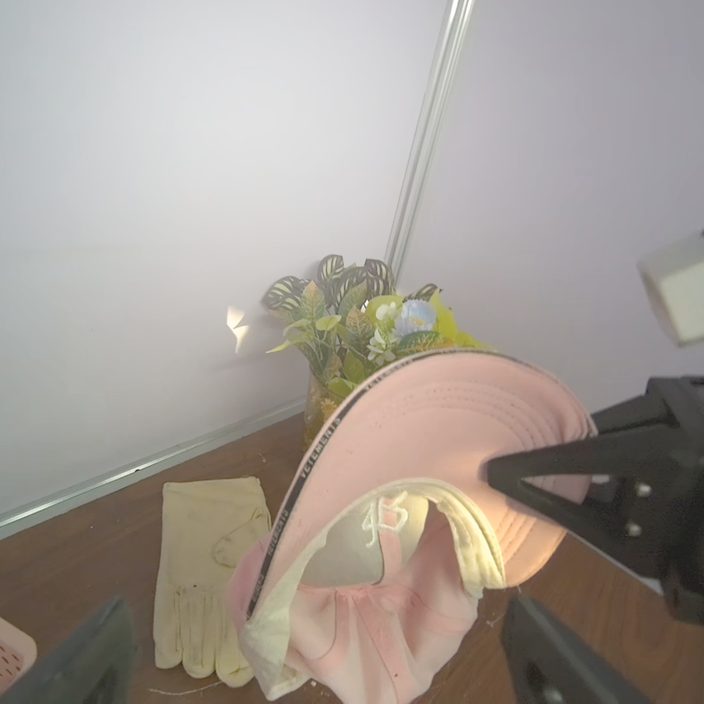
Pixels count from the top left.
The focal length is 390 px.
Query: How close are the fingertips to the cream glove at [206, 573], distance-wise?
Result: 396 mm
